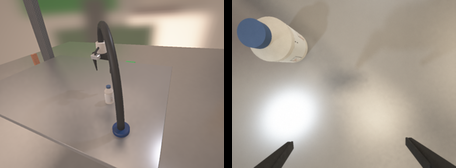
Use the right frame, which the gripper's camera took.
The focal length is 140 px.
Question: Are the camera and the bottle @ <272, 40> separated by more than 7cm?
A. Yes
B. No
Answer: A

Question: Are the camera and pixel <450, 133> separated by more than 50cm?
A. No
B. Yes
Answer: A

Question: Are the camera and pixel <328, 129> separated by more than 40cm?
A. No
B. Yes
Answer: A

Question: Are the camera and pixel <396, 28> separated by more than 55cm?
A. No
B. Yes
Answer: A

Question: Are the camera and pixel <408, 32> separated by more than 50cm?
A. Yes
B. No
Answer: B

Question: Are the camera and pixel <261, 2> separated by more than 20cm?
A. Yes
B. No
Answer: A

